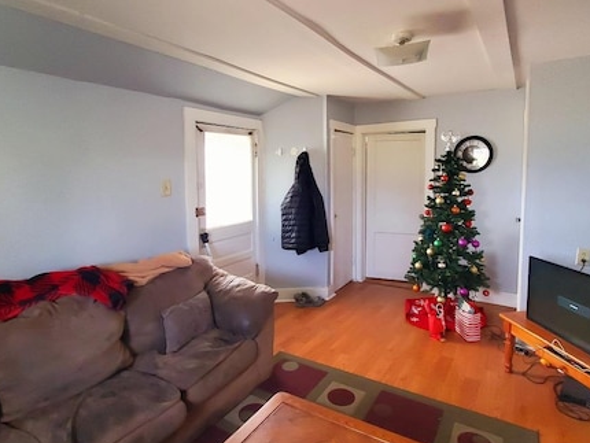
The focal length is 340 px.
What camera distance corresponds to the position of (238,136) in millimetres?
3438

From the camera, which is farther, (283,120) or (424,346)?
(283,120)

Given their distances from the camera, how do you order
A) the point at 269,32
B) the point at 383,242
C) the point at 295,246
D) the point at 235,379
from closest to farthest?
the point at 269,32 < the point at 235,379 < the point at 295,246 < the point at 383,242

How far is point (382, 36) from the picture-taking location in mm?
1858

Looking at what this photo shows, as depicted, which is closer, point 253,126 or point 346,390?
point 346,390

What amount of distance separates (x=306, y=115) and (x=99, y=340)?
2645 mm

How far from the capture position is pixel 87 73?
2163 millimetres

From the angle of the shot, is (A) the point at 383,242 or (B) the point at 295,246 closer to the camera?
(B) the point at 295,246

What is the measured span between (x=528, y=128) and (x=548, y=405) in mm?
1862

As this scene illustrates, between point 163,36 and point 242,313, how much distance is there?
1.75 metres

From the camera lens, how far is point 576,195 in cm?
231

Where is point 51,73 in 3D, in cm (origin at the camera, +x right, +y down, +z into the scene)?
(-146, -90, 207)

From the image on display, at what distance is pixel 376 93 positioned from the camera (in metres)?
3.41

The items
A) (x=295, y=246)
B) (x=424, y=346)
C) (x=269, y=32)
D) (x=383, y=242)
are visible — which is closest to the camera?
(x=269, y=32)

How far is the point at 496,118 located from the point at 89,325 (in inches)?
150

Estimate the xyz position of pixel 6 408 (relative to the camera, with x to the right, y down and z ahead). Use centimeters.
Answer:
(-125, 80, 163)

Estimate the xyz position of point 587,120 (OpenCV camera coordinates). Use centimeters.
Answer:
(205, -71, 221)

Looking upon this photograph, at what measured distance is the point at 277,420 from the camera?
1555mm

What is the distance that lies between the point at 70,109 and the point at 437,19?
224cm

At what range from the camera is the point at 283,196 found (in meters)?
3.72

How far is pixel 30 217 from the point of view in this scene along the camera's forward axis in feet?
6.83

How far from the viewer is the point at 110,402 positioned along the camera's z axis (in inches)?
66.3

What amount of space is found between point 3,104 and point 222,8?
4.48 ft
